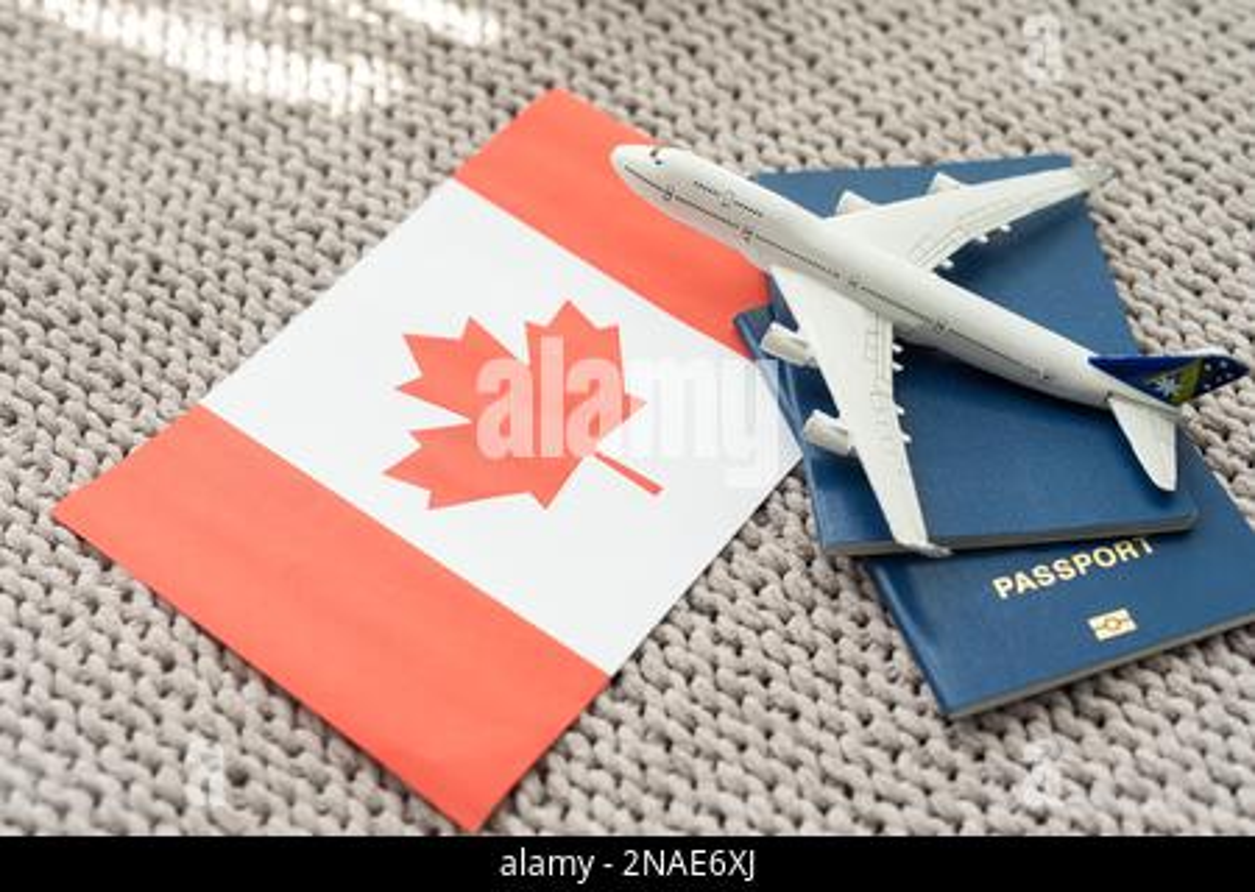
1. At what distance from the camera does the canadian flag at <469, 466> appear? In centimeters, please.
53.7
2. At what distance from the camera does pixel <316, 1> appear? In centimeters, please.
61.4
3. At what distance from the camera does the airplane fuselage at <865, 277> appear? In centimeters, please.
53.4
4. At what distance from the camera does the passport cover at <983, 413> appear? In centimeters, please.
53.7
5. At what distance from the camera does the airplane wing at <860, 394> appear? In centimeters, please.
52.3
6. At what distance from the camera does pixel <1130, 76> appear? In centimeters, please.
60.5
